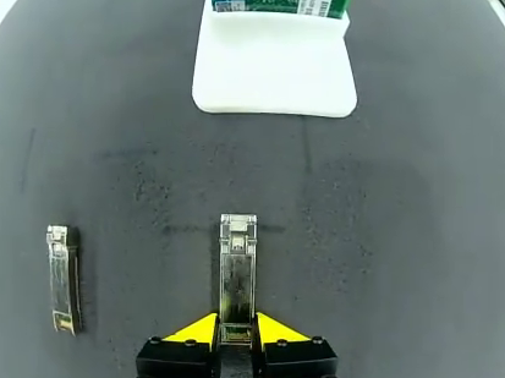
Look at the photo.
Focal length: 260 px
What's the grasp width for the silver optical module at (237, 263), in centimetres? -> Maybe 1.5 cm.
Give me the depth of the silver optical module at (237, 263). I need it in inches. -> The depth is 4.2 in.
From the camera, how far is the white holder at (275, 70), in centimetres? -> Depth: 11.1 cm.
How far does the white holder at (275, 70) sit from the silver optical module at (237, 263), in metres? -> I get 0.093 m.
